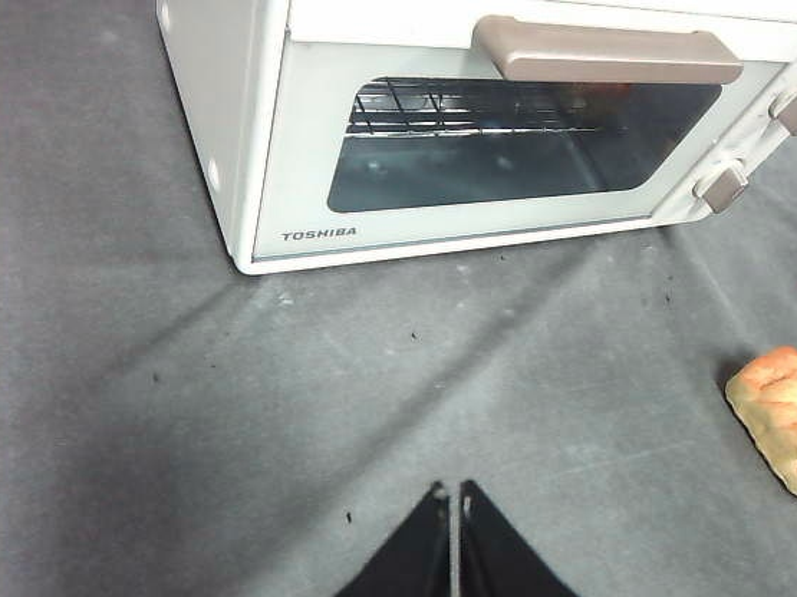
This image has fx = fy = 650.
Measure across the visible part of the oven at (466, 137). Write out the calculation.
Actual span ≈ 37.9 cm
Edges: (193, 137), (787, 137)
Apparent span = 787 − 193 = 594 px
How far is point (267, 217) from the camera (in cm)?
31.6
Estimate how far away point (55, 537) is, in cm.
28.4
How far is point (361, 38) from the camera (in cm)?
24.2
